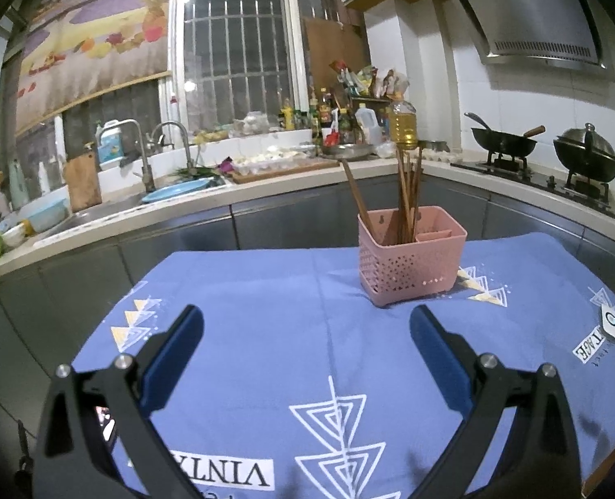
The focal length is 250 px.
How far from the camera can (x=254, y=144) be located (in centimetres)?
116.0

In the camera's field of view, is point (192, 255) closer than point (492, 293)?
No

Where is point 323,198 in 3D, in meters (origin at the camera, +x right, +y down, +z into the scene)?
(0.053, -0.173, 0.838)

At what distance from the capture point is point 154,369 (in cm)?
6.5

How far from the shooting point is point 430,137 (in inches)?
48.98

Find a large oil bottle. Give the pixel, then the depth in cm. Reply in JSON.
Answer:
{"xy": [402, 124], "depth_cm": 107.6}

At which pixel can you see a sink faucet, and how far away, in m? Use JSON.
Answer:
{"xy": [147, 176], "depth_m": 0.865}

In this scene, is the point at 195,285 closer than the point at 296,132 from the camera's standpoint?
Yes

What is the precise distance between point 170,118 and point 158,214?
69.8cm

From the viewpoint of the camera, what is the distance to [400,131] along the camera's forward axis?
43.13 inches

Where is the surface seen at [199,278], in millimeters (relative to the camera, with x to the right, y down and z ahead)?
(-215, 59, 470)

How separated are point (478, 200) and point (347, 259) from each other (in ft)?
1.930

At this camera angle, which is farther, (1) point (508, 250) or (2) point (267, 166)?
(2) point (267, 166)

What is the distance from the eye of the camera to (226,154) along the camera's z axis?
3.688 ft

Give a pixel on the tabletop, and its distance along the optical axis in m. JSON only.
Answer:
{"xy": [260, 309], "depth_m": 0.378}

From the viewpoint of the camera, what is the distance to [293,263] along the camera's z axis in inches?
19.65

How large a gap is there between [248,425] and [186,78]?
5.016ft

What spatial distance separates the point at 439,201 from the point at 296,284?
75.1 cm

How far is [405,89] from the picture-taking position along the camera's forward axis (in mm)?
1101

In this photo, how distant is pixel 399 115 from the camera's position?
3.447ft
